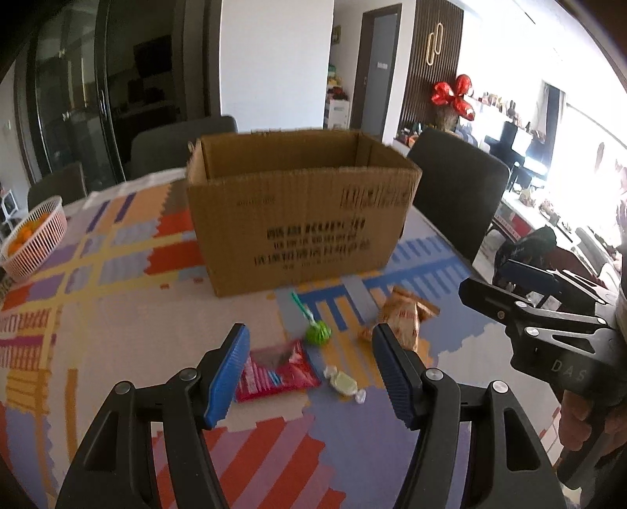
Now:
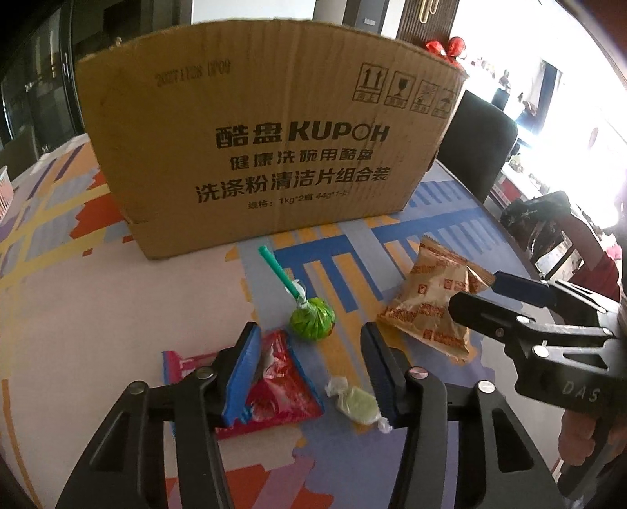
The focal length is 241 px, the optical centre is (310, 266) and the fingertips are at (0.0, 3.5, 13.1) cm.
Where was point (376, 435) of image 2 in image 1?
[354, 404]
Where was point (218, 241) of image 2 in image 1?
[263, 287]
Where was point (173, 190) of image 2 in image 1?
[241, 259]
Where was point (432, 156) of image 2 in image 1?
[400, 230]
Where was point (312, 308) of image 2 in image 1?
[317, 327]
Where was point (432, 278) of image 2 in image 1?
[392, 311]
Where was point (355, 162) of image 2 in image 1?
[345, 241]
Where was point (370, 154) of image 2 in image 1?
[355, 236]
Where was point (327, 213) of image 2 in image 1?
[332, 271]
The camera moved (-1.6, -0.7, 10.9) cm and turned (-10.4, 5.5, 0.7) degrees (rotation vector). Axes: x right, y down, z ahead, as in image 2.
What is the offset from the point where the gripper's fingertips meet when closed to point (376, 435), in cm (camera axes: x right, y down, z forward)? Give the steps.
Match in image 1: (354, 404)
Lens distortion: too large to triangulate
Depth: about 11.2 cm
Right of the camera: about 3.8 cm
Down from the camera: about 10.0 cm
From the fingertips = (right, down, depth) - fingertips = (3.8, 10.0, 11.2) - (0.0, 3.5, 13.1) = (3.8, 6.5, -1.9) cm
Would closing now pinch that exact spot? no
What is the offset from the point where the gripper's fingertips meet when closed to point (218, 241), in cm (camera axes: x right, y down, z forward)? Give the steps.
Match in image 1: (263, 287)
Lens distortion: too large to triangulate
Depth: about 16.6 cm
Right of the camera: about -6.7 cm
Down from the camera: about -1.8 cm
From the fingertips = (right, down, depth) - fingertips = (-6.7, -1.8, 16.6) - (0.0, 3.5, 13.1) = (-6.7, -5.3, 3.5) cm
Would closing now pinch that exact spot? no
